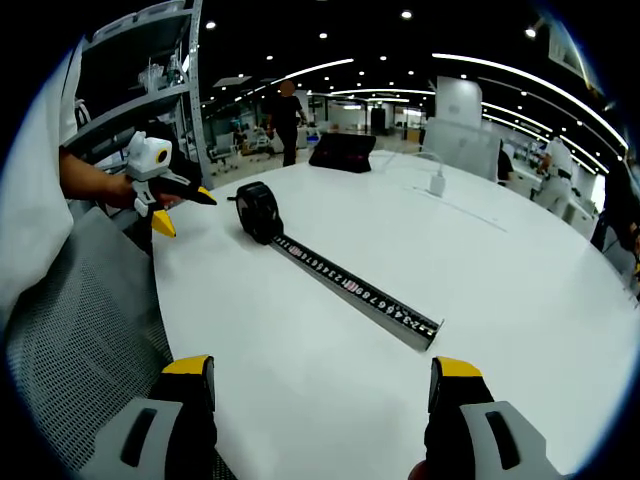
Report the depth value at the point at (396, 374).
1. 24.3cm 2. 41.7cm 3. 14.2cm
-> 3. 14.2cm
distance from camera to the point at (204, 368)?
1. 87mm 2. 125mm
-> 1. 87mm
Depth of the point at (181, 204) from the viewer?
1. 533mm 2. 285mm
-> 1. 533mm
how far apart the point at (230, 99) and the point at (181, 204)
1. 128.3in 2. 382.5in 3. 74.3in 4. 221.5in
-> 4. 221.5in
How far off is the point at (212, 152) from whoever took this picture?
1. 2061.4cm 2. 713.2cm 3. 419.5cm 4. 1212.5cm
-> 3. 419.5cm
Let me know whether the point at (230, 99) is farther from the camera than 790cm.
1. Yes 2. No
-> 2. No
